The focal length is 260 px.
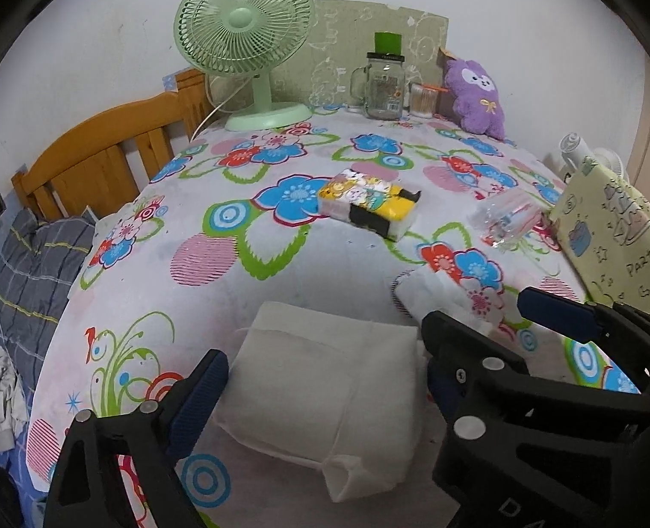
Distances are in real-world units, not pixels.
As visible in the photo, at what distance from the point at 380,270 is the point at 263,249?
85 millimetres

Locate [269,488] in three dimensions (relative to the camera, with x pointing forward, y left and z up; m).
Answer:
(0.082, 0.025, -0.097)

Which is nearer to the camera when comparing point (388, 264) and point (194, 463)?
point (194, 463)

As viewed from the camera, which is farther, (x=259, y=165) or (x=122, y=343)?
(x=259, y=165)

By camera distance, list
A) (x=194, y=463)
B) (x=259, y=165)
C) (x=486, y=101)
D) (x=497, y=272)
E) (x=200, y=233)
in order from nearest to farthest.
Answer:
(x=194, y=463) → (x=497, y=272) → (x=200, y=233) → (x=259, y=165) → (x=486, y=101)

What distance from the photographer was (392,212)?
181 millimetres

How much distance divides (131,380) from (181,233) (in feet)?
0.441

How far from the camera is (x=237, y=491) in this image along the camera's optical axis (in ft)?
0.260

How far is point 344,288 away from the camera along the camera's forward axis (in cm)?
16.2

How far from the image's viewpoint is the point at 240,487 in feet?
0.265

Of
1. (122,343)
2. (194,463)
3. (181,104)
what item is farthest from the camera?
(181,104)

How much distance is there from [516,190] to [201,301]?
1.001 feet

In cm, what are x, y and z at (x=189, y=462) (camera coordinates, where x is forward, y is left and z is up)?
(8.6, 6.5, -9.3)

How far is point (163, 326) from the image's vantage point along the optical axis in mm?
142

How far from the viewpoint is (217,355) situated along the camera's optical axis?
9.9 cm

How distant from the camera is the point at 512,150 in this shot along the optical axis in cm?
40.8

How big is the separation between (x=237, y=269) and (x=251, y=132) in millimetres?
331

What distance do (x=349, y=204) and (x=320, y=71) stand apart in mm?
496

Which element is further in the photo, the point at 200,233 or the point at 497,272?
the point at 200,233

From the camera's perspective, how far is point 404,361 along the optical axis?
0.323 ft

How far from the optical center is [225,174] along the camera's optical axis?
283 mm

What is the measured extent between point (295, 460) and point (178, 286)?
13.8 cm

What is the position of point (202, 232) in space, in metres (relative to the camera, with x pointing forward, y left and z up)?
(0.207, 0.104, 0.028)
